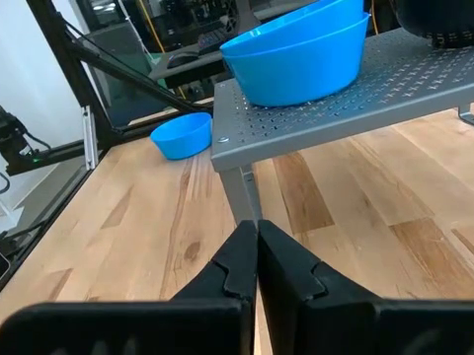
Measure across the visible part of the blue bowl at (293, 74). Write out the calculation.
True size: about 9.7 cm
Edges: (241, 86), (363, 48)
Size in pixels = sqrt((363 - 241)^2 + (86 - 48)^2) = 128 px
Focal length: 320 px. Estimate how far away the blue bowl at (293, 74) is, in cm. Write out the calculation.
Depth = focal length * true size / size in pixels = 320 * 9.7 / 128 = 24.2 cm
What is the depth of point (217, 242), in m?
0.358
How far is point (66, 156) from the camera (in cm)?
78.2
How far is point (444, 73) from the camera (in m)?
0.225
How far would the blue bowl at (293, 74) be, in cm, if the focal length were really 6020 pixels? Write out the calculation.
Depth = focal length * true size / size in pixels = 6020 * 9.7 / 128 = 456.2 cm
